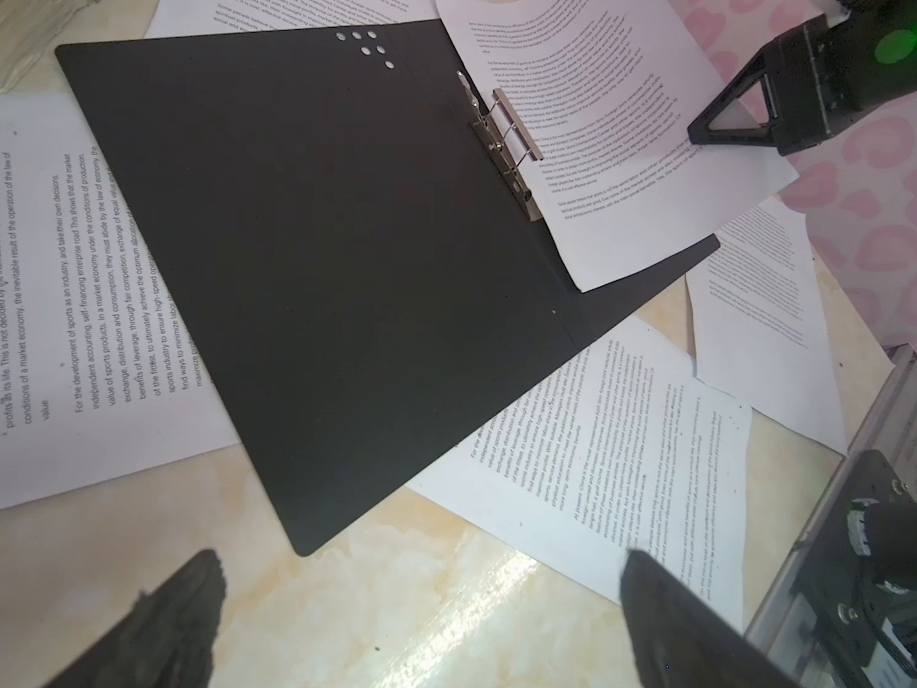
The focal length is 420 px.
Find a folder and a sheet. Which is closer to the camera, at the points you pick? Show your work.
Folder: pixel (378, 299), depth ~ 27.2 cm
Sheet: pixel (31, 384), depth ~ 19.4 cm
Comparison: 19.4 < 27.2
Closer: sheet
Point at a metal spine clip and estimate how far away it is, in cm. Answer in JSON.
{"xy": [493, 139], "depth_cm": 35.3}
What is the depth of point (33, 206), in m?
0.218
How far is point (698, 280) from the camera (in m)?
0.410
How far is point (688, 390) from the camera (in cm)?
35.5
